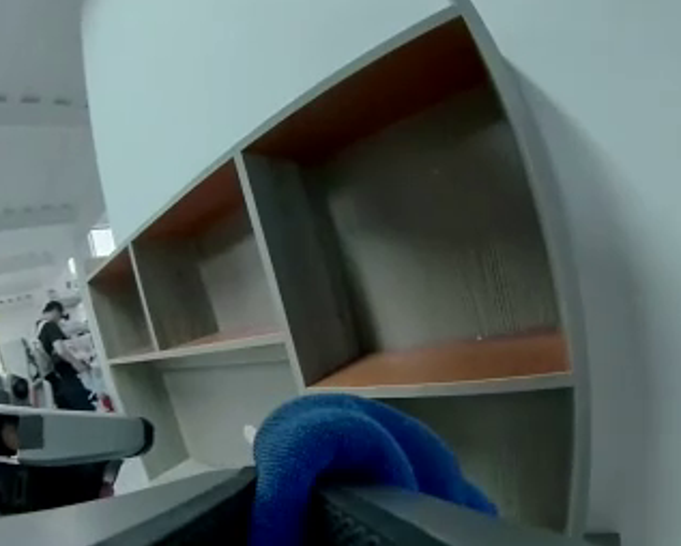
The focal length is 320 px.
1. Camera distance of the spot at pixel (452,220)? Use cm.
~36.6 cm
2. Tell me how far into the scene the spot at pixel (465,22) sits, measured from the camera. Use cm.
~21.7 cm
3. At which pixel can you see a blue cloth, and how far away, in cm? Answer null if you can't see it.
(299,461), 8.7 cm
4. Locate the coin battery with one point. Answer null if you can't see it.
null
